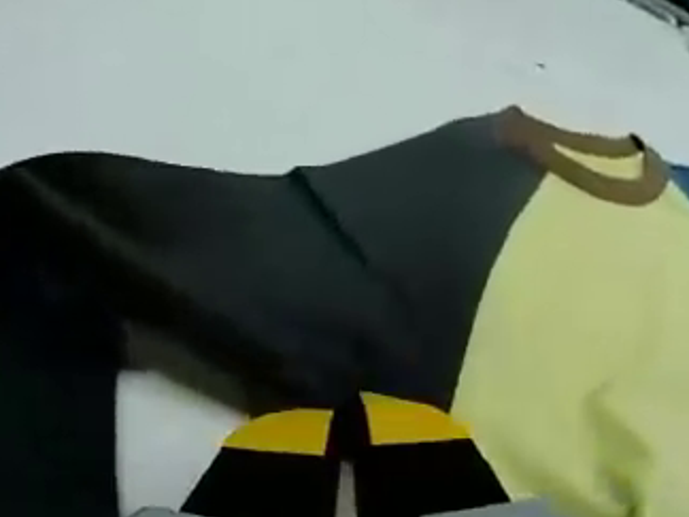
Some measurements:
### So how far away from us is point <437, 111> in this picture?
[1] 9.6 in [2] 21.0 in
1

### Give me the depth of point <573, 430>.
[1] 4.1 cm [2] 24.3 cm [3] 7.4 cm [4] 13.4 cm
4

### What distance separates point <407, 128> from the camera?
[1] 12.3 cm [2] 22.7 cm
2

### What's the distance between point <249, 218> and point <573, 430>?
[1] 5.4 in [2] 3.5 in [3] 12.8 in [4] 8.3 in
1

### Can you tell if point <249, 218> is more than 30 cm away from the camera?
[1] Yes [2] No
2

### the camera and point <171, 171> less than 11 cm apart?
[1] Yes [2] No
2

